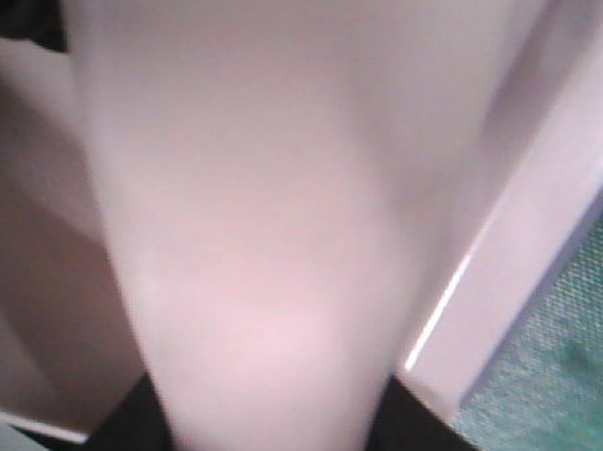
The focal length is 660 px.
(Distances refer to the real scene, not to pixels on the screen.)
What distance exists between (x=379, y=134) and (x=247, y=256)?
0.021 meters

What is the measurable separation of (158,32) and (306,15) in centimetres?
1.6

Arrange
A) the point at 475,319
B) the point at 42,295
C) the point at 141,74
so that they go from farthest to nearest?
1. the point at 475,319
2. the point at 42,295
3. the point at 141,74

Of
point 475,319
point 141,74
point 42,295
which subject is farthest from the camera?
point 475,319

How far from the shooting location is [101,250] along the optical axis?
6.18 inches

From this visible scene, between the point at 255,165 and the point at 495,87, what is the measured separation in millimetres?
87

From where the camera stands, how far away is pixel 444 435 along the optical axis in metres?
0.082

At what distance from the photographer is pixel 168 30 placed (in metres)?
0.070

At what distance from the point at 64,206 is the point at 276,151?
9.8 centimetres

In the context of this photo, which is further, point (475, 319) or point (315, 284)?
point (475, 319)

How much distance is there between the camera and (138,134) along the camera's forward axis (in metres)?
0.075

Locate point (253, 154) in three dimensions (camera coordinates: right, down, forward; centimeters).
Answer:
(-0.5, -0.8, 7.5)

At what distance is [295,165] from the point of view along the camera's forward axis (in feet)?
0.247

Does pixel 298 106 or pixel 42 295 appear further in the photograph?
pixel 42 295

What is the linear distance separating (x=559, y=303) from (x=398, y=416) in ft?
0.285

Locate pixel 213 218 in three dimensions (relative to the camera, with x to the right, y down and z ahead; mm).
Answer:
(-10, -1, 77)

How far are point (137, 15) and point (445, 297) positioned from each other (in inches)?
4.32

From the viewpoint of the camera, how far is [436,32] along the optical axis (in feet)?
0.253

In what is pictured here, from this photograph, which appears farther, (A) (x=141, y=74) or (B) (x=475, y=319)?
(B) (x=475, y=319)

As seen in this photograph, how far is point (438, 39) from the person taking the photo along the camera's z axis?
78mm

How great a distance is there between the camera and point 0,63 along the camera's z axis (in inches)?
5.70

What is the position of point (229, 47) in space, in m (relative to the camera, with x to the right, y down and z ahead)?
(-0.008, -0.019, 0.069)

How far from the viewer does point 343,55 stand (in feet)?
0.236
